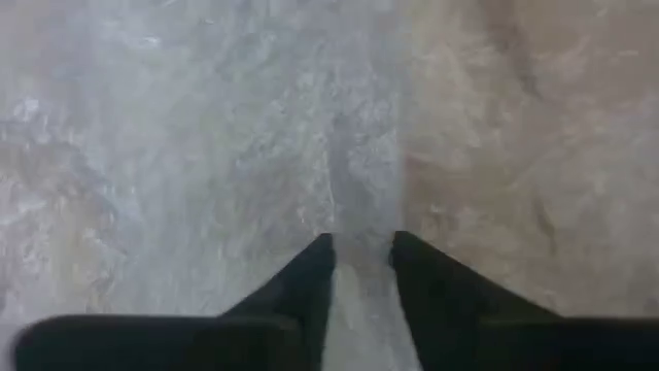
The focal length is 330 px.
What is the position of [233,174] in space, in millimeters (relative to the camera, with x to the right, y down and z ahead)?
(-38, -5, 130)

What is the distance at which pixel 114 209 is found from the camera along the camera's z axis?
0.470 ft

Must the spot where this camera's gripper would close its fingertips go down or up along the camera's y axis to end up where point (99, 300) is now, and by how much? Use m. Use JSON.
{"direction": "down", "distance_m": 0.031}

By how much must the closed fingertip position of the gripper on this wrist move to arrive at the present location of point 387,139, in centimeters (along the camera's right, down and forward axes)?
(1.1, -3.6, 1.4)

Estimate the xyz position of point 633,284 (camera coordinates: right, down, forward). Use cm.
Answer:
(10.5, 3.4, 11.4)

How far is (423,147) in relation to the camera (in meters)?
0.121

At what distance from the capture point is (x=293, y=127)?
0.126 meters

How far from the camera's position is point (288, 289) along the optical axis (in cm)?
6.7

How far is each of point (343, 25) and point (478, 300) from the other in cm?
10.4

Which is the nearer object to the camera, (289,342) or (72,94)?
(289,342)

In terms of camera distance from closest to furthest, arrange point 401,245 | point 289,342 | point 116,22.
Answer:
point 289,342 < point 401,245 < point 116,22

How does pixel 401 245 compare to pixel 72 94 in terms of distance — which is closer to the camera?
pixel 401 245

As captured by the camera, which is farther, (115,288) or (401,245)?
(115,288)

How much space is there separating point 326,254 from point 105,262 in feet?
0.372

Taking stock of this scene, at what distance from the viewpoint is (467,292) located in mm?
66

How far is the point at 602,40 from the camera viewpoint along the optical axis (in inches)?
4.44

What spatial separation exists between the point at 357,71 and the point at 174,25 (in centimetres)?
7.5

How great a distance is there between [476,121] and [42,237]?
18.8 centimetres

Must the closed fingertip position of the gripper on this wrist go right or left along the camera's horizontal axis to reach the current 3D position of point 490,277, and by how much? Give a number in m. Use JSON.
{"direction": "right", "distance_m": 0.047}

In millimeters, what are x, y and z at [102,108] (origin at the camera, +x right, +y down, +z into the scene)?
(-93, -32, 135)

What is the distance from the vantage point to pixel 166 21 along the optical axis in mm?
131

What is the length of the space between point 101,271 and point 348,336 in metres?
0.111

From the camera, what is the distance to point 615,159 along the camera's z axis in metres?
0.113

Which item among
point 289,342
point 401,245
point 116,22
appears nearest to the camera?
point 289,342

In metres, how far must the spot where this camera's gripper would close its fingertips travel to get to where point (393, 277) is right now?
0.025

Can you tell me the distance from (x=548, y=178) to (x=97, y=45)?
0.181 m

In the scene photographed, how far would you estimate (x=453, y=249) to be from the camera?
0.121 m
